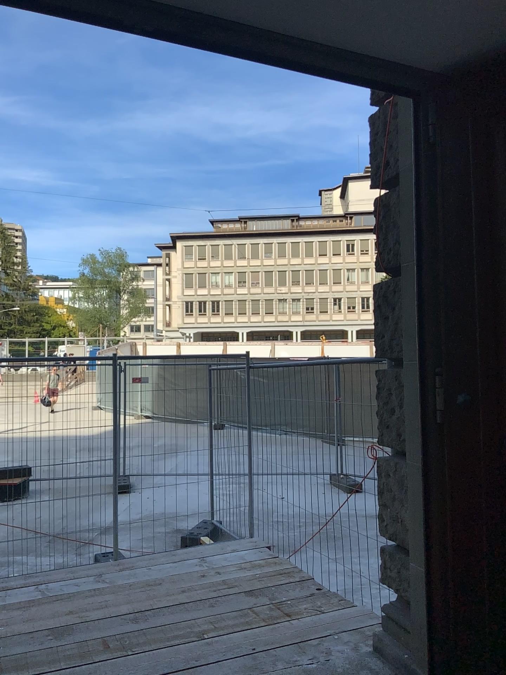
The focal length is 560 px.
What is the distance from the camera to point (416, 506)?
2.44m

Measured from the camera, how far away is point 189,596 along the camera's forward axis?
13.0 feet

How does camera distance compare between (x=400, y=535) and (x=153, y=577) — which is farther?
(x=153, y=577)

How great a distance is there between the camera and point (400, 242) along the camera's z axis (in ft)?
9.23

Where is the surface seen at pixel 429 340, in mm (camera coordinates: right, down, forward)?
(764, 43, 2416)

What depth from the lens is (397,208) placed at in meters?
2.88

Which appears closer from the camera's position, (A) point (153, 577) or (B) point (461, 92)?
(B) point (461, 92)

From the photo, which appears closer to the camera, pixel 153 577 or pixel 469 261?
pixel 469 261

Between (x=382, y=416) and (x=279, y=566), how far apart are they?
6.42 feet

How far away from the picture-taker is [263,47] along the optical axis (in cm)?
222

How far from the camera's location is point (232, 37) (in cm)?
211

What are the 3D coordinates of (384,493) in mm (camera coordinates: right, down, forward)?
(756, 927, 3197)

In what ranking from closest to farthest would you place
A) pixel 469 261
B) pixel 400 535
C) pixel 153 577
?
1. pixel 469 261
2. pixel 400 535
3. pixel 153 577

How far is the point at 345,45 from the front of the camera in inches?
88.0

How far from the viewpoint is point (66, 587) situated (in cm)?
416

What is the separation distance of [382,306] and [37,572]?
3.49 meters

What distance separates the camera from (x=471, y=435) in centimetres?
226

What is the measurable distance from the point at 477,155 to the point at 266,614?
3042 mm

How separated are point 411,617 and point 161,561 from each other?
113 inches

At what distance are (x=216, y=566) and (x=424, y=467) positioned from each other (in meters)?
2.76

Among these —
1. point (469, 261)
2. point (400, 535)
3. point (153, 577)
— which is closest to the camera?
point (469, 261)

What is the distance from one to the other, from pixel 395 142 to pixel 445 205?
2.34 feet

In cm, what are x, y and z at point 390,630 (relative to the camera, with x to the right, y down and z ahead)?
(76, 166, 310)
